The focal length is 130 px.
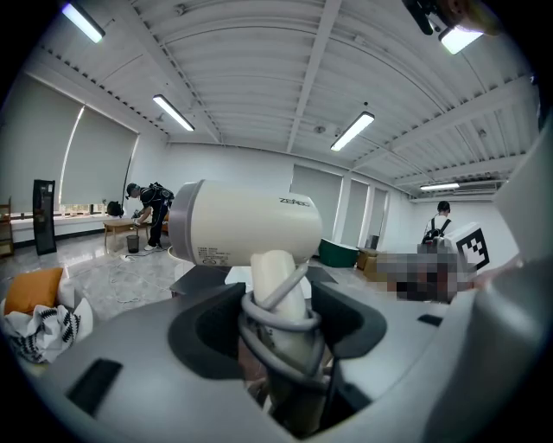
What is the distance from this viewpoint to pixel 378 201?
12.077 ft

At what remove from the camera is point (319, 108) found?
62.88 inches

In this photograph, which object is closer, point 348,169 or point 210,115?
point 210,115

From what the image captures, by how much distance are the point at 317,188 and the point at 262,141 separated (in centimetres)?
193.3

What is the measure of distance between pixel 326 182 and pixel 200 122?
3.533 meters

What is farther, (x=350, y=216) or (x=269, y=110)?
(x=350, y=216)

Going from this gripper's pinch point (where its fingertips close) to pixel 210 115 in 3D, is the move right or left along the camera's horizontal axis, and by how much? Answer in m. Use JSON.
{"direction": "left", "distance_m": 1.360}

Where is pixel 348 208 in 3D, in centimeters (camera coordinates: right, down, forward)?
(214.1, -39.5, 360.3)

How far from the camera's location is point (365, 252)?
2931 millimetres

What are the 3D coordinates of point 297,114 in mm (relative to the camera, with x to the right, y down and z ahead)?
(328, -1693, 1718)

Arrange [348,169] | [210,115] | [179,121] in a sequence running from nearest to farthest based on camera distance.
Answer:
[179,121]
[210,115]
[348,169]

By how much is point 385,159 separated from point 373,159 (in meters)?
0.464

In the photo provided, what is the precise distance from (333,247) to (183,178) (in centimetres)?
429.8

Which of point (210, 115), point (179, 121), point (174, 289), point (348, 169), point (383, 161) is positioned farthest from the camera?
point (348, 169)

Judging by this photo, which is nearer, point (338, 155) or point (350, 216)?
point (338, 155)

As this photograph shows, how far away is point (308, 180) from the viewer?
3.450 metres

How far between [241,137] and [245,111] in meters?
1.039

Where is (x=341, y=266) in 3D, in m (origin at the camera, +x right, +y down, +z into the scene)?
(1.616, 1.120, 2.970)

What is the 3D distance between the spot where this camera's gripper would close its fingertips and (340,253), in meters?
3.215

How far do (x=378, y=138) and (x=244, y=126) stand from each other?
2725mm

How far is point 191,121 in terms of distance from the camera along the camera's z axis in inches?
87.31

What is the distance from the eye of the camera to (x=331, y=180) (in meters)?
3.509

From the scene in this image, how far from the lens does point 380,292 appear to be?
6.209 ft

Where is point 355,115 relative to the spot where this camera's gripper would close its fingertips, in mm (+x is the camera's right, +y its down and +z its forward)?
(1212, -1698, 1400)

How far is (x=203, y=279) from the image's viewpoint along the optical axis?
51.1cm

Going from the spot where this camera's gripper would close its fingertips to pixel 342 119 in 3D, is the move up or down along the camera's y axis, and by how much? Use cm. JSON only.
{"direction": "up", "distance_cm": 173.3}

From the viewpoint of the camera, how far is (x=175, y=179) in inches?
119.82
